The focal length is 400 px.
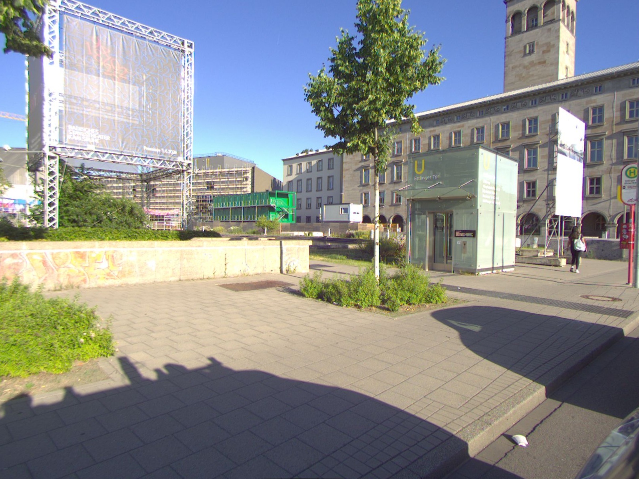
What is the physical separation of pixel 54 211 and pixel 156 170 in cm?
606

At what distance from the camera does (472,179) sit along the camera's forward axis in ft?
44.6

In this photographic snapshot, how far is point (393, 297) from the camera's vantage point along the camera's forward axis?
7240mm

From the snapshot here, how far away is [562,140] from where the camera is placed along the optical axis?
1797 cm

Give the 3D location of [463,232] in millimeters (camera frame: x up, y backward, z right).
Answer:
(232, -13807, 4942)

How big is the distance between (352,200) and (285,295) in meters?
70.1

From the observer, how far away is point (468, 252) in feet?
45.0

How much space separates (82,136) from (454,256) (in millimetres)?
13640

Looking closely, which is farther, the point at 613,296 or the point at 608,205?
the point at 608,205

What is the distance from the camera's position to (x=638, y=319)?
705cm

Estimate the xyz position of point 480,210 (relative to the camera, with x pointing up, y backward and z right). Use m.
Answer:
(0.94, -13.40, 5.35)

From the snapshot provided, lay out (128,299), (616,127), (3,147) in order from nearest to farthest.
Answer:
(128,299)
(3,147)
(616,127)

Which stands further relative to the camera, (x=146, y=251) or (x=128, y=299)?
(x=146, y=251)

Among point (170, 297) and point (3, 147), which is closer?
point (170, 297)

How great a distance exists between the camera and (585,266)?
58.4 feet

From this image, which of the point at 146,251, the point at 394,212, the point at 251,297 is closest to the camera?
the point at 251,297

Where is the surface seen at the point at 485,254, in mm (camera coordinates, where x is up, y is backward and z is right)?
(-474, -13817, 5671)

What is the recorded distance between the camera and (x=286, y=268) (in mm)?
11604

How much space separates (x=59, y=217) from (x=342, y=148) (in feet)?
37.8

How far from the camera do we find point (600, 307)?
7.90m

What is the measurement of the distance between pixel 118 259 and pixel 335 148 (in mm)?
5205

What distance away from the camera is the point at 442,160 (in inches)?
566

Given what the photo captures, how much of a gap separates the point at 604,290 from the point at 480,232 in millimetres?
4056
